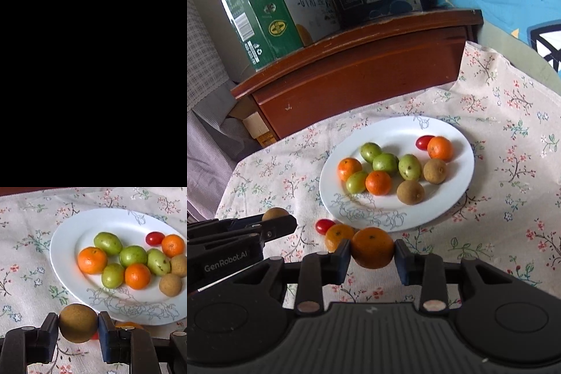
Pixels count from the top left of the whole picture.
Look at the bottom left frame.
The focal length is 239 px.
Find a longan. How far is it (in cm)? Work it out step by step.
Pixel: (78, 322)
Edge pixels: (78, 303), (78, 343)
Apparent span = 343 - 303 = 40 px
Real span ≈ 2.5 cm
Depth = focal length * real span / apparent span = 239 * 2.5 / 40 = 14.9 cm
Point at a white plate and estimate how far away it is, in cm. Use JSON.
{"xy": [79, 228], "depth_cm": 32.2}
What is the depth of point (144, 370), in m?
0.071
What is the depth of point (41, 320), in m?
0.222
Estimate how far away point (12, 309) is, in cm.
23.0
